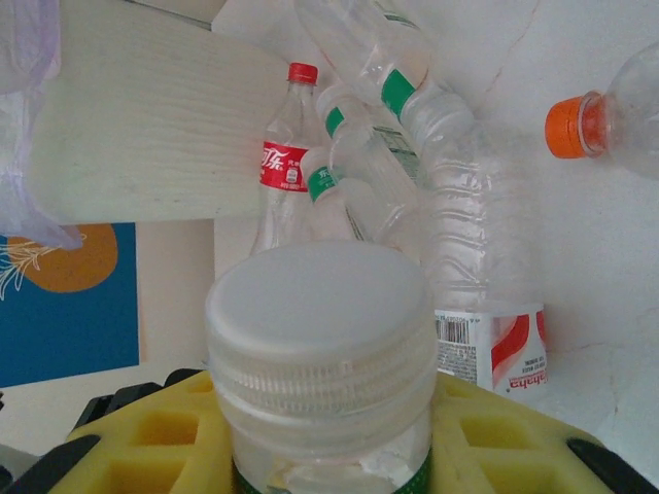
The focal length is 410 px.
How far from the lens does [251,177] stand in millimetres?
476

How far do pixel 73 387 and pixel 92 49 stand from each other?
58.2cm

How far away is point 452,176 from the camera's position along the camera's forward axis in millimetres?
235

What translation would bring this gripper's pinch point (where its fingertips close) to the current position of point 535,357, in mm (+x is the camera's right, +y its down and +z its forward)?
(114, 27, 128)

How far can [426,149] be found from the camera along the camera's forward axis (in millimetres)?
267

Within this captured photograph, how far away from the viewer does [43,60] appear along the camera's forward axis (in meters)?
0.315

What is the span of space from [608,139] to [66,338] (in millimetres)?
782

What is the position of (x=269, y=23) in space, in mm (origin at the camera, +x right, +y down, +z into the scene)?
(-81, -310, 556)

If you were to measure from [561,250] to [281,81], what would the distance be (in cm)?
34.8

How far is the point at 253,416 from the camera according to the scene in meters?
0.057

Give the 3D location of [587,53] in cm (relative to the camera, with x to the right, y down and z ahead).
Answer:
(14.5, -10.8, 22.3)

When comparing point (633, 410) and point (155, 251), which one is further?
point (155, 251)

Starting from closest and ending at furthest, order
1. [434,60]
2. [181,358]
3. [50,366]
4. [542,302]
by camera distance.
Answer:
[542,302] → [434,60] → [50,366] → [181,358]

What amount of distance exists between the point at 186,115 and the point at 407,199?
0.241 metres

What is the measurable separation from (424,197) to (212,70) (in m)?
0.277

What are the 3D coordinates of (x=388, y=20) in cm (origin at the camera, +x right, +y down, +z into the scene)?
(4.4, -16.2, 28.7)

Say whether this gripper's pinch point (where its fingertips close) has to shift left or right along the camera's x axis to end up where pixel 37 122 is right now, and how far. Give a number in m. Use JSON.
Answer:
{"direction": "left", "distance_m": 0.233}

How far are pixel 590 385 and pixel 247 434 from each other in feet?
0.768

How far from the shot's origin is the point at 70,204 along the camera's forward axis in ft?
1.261

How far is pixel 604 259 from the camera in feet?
0.714

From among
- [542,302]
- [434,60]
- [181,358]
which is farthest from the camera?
[181,358]

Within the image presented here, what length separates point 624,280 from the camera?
210 millimetres

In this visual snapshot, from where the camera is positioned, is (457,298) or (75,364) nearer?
(457,298)

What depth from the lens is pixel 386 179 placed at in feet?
0.965

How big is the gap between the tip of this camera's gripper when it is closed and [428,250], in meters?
0.170

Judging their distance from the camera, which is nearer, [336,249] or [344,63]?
[336,249]

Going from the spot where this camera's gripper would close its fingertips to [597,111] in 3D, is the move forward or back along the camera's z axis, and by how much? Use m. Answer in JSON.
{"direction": "forward", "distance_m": 0.091}
